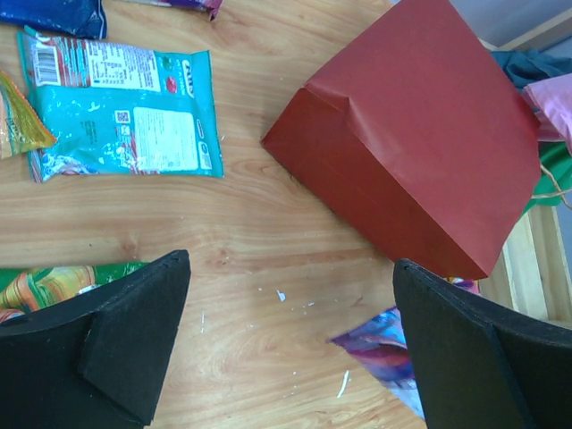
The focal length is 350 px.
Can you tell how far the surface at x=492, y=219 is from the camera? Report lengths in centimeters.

Estimated at 36.2 cm.

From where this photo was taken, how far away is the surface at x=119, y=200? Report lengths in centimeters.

Estimated at 32.6 cm.

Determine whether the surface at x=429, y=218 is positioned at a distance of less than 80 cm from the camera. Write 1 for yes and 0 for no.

1

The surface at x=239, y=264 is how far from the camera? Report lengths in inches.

Close to 14.9 in.

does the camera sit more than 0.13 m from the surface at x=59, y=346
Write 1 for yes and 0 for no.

0

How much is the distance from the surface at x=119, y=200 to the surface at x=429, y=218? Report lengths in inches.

~11.7 in

